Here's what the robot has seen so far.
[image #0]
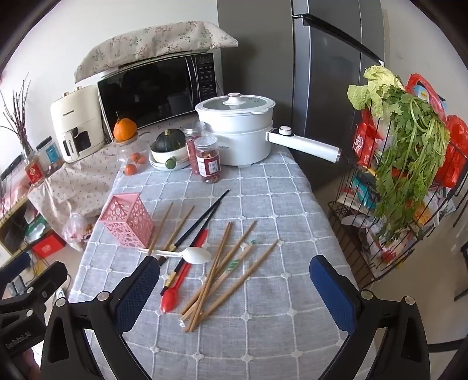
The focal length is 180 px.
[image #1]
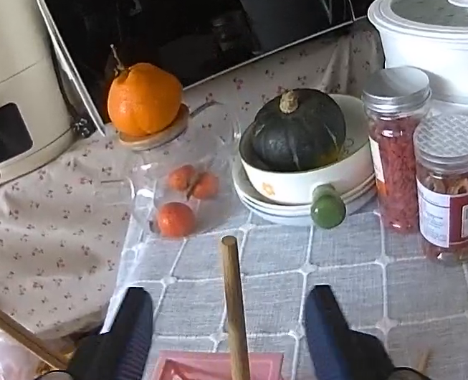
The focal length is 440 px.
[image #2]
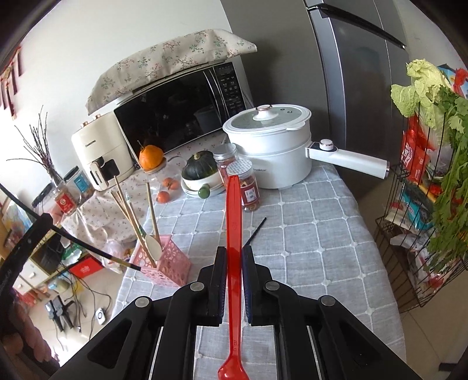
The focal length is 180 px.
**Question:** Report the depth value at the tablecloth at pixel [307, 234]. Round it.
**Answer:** approximately 14 in

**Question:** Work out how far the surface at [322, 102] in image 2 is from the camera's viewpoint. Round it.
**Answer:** approximately 18 in

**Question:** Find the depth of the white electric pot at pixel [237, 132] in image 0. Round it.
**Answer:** approximately 17 in

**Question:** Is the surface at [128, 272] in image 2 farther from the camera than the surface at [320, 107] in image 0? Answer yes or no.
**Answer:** no

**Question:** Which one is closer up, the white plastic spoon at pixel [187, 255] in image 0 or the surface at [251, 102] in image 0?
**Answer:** the white plastic spoon at pixel [187, 255] in image 0

